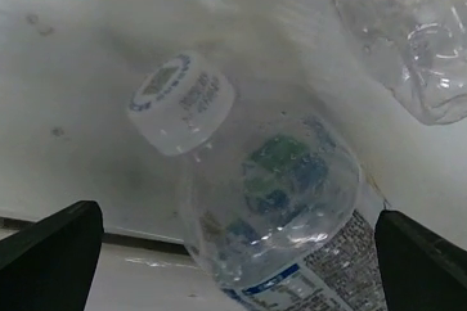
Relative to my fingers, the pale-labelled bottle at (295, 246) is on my right.
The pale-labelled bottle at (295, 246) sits 16 cm from the camera.
